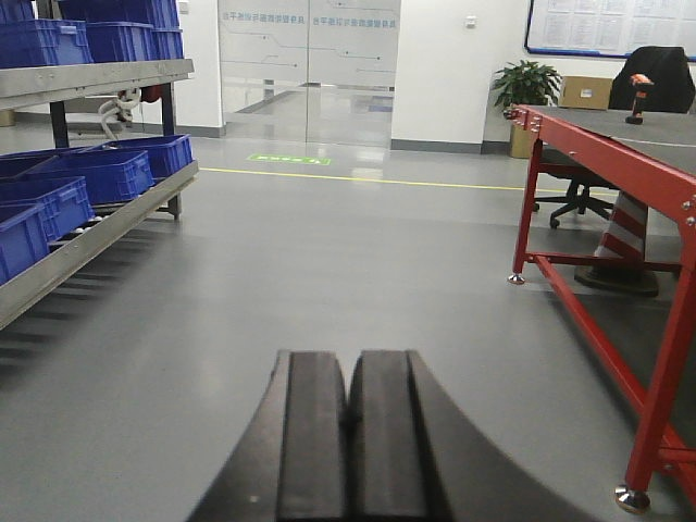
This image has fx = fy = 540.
Camera-to-point at pixel (587, 91) range? In meters, please.
Answer: roughly 2.78 m
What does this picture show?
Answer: It shows a robot gripper's view of an open workshop floor between shelves of blue bins and a red-framed workbench.
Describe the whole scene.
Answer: This is an indoor workspace with a smooth grey floor, seen past a dark two-fingered gripper at the bottom of the view. Blue plastic bins sit on metal shelving on the left, and a red-framed workbench stands on the right. At the back are white walls, glass panels with writing on them, a potted plant and a cardboard box.
Estimate the real-world distance between the spot at pixel (27, 81) and the spot at pixel (406, 498). In meters, please.
Answer: roughly 1.46 m
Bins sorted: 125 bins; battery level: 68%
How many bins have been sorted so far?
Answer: 125 bins have been sorted.
Next, the distance between the point at pixel (587, 91) and the spot at pixel (315, 339). In meters, please.
Answer: roughly 1.92 m
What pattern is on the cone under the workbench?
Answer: The cone has red and pale stripes.
does the spot at pixel (184, 295) sit further than 1 m away from the lens
Answer: yep
